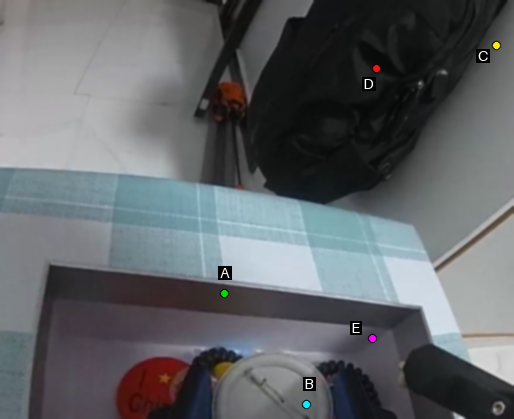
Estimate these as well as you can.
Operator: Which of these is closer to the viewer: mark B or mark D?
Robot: I'd say mark B.
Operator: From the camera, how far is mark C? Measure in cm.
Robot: Mark C sits about 35.1cm away.
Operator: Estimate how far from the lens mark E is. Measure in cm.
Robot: Close to 19.2cm.
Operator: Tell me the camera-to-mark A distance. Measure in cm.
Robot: 14.0cm.
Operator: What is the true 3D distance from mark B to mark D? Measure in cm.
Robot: Looks like 36.2cm.
